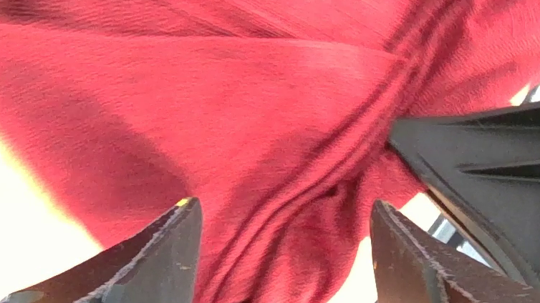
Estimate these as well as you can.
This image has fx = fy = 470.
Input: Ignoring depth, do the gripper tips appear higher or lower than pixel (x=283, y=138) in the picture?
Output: lower
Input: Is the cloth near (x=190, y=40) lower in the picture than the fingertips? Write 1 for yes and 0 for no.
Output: 0
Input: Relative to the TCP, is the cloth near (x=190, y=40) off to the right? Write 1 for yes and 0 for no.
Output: 0
